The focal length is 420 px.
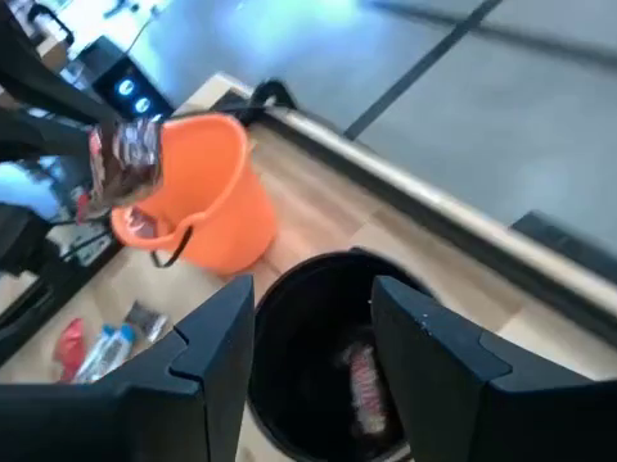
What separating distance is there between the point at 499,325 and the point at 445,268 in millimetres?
69

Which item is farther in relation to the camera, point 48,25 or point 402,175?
point 48,25

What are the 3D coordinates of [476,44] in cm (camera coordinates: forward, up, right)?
(173.7, 76.7, 68.5)

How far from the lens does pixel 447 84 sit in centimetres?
168.3

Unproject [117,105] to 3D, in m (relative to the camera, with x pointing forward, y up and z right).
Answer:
(2.007, 0.622, -0.947)

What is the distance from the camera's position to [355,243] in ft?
1.50

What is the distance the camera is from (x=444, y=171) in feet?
4.82

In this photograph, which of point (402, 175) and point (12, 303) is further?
point (12, 303)

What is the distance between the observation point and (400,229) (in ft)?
1.46

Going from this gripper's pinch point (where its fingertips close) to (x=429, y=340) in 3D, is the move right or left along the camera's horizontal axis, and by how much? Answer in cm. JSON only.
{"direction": "right", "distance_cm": 1.7}

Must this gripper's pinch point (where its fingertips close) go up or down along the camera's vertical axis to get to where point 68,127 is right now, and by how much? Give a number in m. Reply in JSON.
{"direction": "up", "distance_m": 0.066}

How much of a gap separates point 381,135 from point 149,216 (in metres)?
1.34

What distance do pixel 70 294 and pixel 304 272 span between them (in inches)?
17.48

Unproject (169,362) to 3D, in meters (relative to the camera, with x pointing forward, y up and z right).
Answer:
(0.063, -0.020, -0.021)

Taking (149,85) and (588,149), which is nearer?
(588,149)

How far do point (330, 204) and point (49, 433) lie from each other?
1.541 ft

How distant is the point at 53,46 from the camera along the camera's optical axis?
1275 millimetres

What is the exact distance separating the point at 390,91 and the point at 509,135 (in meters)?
0.55

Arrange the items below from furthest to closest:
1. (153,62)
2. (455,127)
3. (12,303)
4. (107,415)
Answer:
(153,62) > (455,127) > (12,303) > (107,415)

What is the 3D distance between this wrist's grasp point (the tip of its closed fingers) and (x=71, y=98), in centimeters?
16.4

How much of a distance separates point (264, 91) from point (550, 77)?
1.33 metres

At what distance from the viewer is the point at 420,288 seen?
28.4cm

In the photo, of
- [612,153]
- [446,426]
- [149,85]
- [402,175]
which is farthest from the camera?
[149,85]

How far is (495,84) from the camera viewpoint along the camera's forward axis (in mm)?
1587

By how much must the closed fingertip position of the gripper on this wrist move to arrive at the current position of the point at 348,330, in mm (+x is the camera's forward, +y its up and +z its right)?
(283, -75, 33)

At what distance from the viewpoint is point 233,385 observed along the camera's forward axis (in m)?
0.08

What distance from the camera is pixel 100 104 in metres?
0.20
